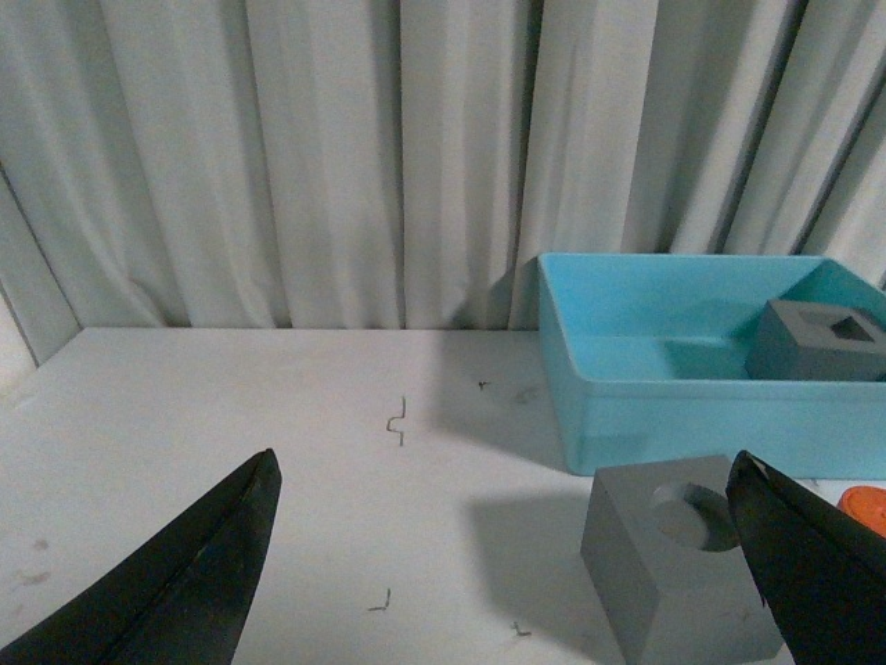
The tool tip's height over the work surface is 10.5 in.
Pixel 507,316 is 0.7 in above the work surface.
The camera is 13.4 in above the work surface.
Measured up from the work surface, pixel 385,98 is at 10.1 in.
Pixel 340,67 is 11.2 in above the work surface.
